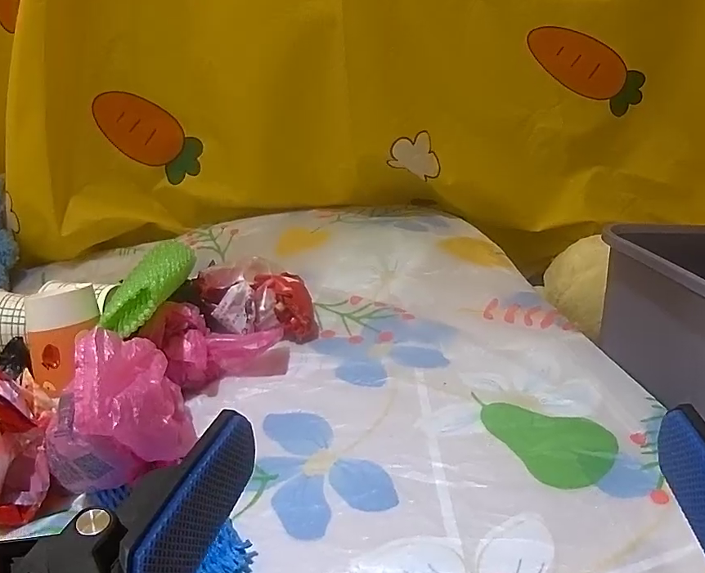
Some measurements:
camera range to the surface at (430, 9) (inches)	20
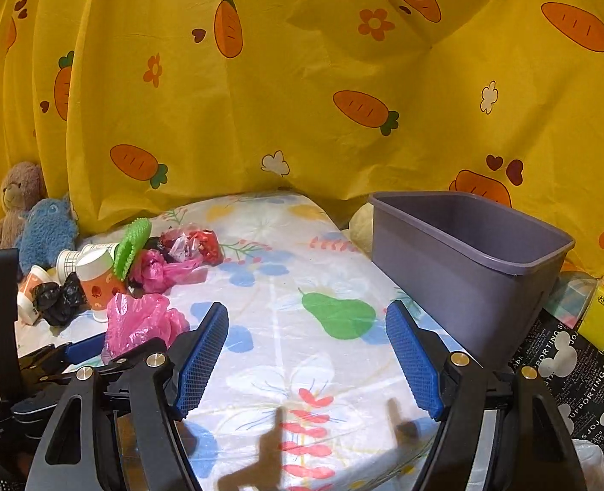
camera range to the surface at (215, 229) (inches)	18
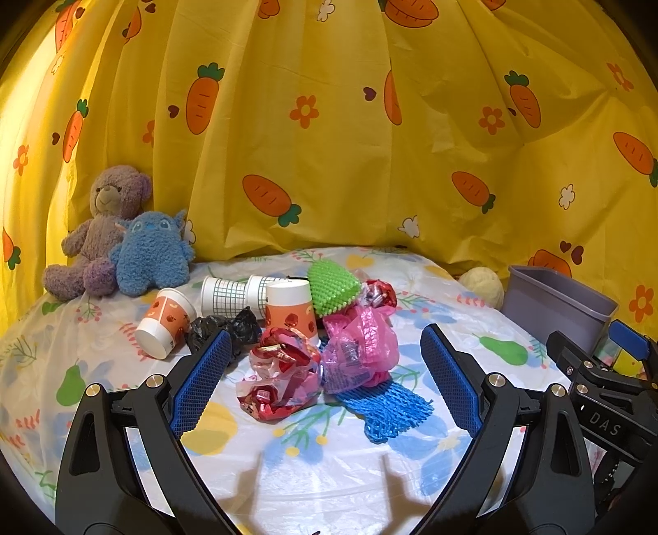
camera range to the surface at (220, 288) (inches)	14
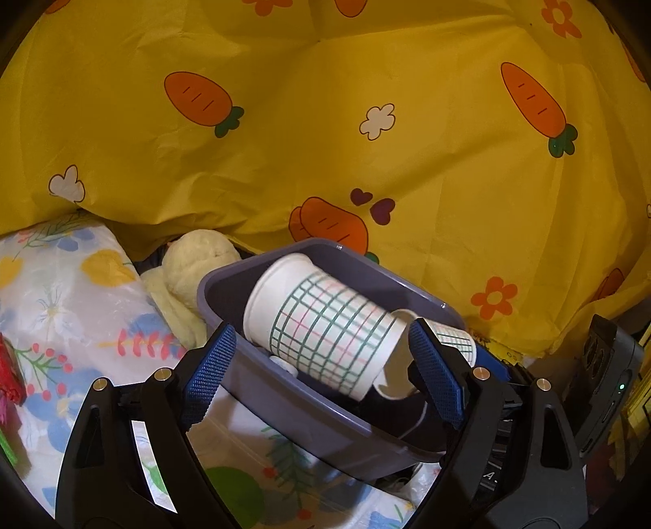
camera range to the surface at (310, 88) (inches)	15
